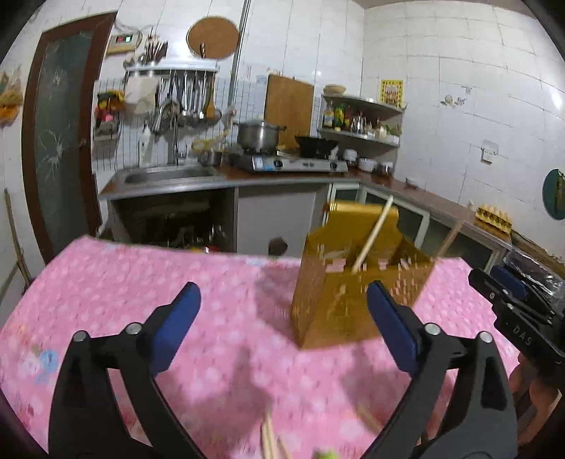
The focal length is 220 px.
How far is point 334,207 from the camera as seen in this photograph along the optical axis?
9.59 inches

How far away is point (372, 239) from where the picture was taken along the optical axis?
249mm

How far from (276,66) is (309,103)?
1.373ft

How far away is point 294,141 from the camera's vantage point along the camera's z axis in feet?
5.40

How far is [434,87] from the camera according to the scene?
47.82 inches

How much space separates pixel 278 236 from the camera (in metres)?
1.30

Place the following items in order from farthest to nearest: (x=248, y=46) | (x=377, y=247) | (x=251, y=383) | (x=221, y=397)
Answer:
(x=248, y=46) → (x=377, y=247) → (x=251, y=383) → (x=221, y=397)

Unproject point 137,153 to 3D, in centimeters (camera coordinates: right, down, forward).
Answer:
(-90.7, -45.1, 109.0)

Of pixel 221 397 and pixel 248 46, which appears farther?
pixel 248 46

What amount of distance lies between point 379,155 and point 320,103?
72.0 centimetres

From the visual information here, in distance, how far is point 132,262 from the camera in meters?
0.33

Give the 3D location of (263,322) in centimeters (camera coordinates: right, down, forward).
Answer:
(-2.6, 13.0, 27.2)

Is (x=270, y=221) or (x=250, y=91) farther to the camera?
(x=250, y=91)

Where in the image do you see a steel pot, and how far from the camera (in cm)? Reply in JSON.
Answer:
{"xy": [258, 132], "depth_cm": 112.8}

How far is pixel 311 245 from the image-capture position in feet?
0.76

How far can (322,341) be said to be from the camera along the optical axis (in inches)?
9.19

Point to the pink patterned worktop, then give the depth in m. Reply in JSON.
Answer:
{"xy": [141, 282], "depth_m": 0.290}

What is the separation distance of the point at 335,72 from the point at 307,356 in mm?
2145

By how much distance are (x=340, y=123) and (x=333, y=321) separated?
5.843 feet

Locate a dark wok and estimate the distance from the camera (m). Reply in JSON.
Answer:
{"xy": [316, 145], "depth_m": 1.343}
